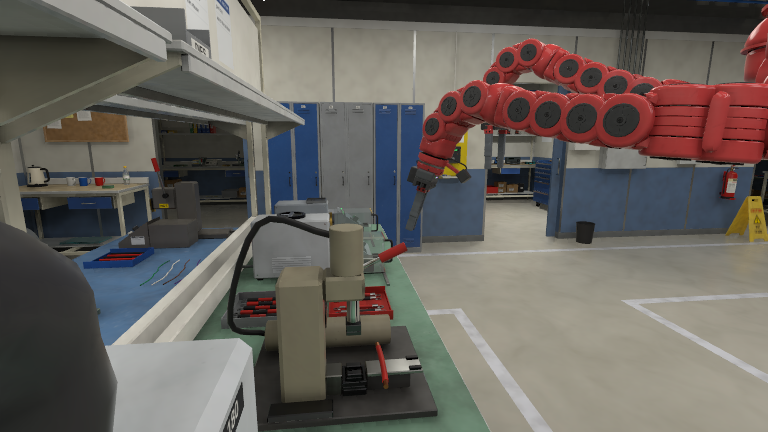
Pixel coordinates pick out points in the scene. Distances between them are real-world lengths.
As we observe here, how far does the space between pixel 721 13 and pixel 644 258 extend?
7.800 meters

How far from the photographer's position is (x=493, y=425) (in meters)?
1.931

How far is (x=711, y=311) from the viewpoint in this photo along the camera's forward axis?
10.565 feet

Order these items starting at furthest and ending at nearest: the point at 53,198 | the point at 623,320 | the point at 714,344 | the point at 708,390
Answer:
1. the point at 53,198
2. the point at 623,320
3. the point at 714,344
4. the point at 708,390

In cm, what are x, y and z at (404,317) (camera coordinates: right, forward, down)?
(6.2, 117.6, 30.5)

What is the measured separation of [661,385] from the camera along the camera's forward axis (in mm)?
2248

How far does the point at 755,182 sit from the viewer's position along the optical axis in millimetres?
8707

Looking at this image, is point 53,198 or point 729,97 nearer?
point 729,97

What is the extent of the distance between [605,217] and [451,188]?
233.2 cm

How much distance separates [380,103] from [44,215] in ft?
13.909

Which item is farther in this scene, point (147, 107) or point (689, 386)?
point (689, 386)

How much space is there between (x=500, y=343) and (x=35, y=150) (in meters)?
5.451

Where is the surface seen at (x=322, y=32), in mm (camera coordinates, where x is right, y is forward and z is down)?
(-736, 4681, -2197)

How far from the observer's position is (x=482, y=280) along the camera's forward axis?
3919 mm

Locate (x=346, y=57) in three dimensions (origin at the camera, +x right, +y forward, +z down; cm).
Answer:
(-45.7, 476.8, -193.3)

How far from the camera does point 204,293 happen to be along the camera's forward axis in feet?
3.858

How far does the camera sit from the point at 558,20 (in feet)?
28.021

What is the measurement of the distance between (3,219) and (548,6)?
9.787 m

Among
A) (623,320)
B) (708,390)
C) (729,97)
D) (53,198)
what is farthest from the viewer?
(53,198)

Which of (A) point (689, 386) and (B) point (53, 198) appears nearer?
(A) point (689, 386)

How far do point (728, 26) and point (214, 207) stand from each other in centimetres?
1225.4

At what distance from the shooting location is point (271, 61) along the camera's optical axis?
15.332ft

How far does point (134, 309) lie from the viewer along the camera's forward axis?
1228mm
